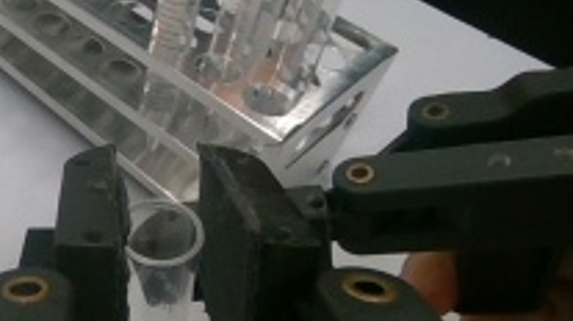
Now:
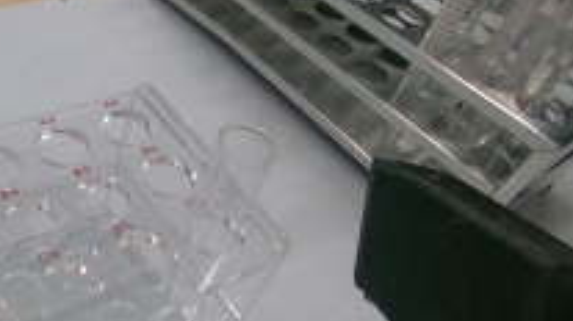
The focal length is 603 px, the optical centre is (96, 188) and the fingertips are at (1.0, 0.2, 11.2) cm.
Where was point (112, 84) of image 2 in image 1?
out of view
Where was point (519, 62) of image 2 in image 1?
[247, 50]
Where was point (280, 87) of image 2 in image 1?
[43, 98]
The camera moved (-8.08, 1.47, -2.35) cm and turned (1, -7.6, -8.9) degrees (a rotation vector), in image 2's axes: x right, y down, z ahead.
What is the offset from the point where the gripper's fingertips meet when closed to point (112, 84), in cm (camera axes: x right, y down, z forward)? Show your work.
Same point in image 1: out of view, so can't triangulate
Depth ≈ 33.0 cm
Right of the camera = (x − centre x) × depth / focal length = (112 − 96) × 33.0 / 603 = 0.9 cm
Down from the camera = (y − centre y) × depth / focal length = (84 − 188) × 33.0 / 603 = -5.7 cm
From the fingertips = (right, down, depth) − fingertips = (0.9, -5.7, 33.0) − (1.0, 0.2, 11.2) = (-0.1, -5.9, 21.8) cm
Is that point where the fingertips would close? no
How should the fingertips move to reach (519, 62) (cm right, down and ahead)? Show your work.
Same point in image 1: (247, 50)
Lens distortion: small
Without the rotation = (247, 50) rotated by (-1, 7.6, 8.9) degrees = (354, 87)
Disparity in x = 354 − 519 = -165 px
Pixels from centre = 354 − 96 = 258 px
Depth = (focal length × move right − pixels from centre × move ahead) / disparity = (603 × (-8.08) − 258 × (-2.35)) / (-165) = (-4872.24 − (-606.3)) / (-165) = -4265.94 / (-165) = 25.9 cm
Right of the camera ≈ 18.4 cm
Down from the camera ≈ -5.5 cm
From the fingertips = (right, down, depth) − fingertips = (18.4, -5.5, 25.9) − (1.0, 0.2, 11.2) = (17.4, -5.7, 14.7) cm
Is that point where the fingertips would close? no
